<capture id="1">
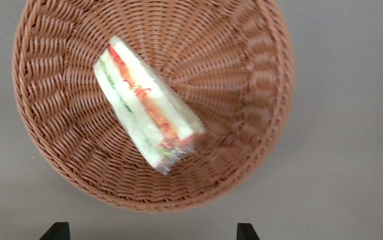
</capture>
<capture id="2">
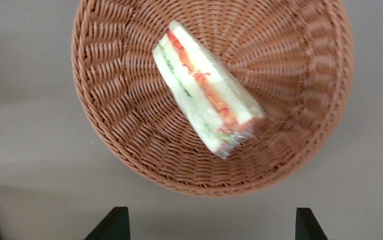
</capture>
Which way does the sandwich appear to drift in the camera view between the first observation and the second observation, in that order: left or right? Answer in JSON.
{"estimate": "right"}
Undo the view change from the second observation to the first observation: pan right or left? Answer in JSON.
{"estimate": "left"}
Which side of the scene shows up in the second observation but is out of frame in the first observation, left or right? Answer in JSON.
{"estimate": "left"}
